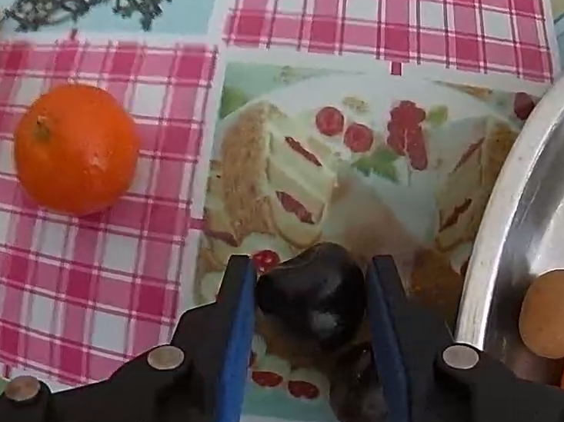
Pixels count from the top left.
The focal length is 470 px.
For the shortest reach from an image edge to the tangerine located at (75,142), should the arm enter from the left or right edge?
Left
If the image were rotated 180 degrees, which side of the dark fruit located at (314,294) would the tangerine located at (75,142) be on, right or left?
Right
